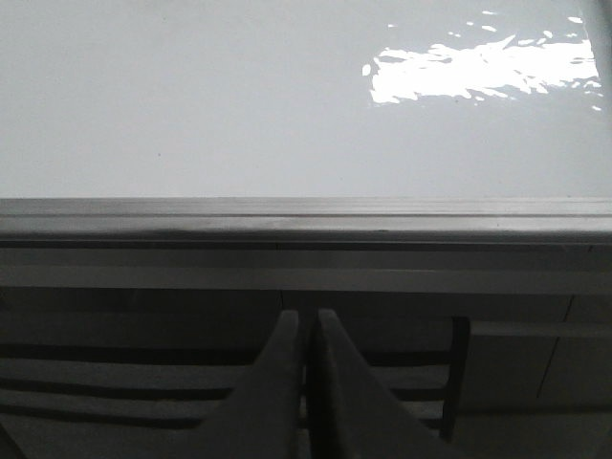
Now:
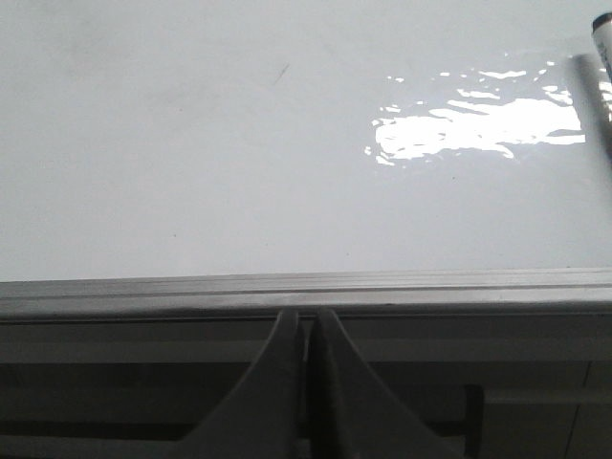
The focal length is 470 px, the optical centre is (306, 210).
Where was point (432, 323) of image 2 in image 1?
[425, 251]
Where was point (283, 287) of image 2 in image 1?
[273, 211]
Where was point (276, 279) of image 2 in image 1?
[266, 203]
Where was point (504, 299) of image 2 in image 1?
[501, 227]
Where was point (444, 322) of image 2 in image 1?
[437, 250]
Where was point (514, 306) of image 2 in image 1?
[511, 234]
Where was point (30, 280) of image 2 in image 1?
[7, 197]
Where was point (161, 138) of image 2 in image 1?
[144, 50]
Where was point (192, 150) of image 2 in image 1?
[178, 64]
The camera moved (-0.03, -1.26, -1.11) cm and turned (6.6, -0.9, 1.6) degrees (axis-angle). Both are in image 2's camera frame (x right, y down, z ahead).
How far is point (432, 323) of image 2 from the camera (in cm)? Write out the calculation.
Match in image 1: (425, 251)
Lens distortion: small
Corrected for the turn = (425, 251) rotated by (-6.6, 0.9, -1.6) degrees = (437, 303)
Shift in y = 303 - 323 = -20 px
Pixels from centre = 303 - 210 = 93 px
Depth = (focal length * move down - pixels from centre * move ahead) / shift = (470 * (-1.26) - 93 * (-1.11)) / (-20) = (-592.2 - (-103.23)) / (-20) = -488.97 / (-20) = 24.4 cm
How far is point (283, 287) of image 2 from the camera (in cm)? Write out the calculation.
Match in image 1: (273, 211)
Lens distortion: small
Corrected for the turn = (273, 211) rotated by (-6.6, 0.9, -1.6) degrees = (281, 266)
Shift in y = 266 - 287 = -21 px
Pixels from centre = 266 - 210 = 56 px
Depth = (focal length * move down - pixels from centre * move ahead) / shift = (470 * (-1.26) - 56 * (-1.11)) / (-21) = (-592.2 - (-62.16)) / (-21) = -530.04 / (-21) = 25.2 cm
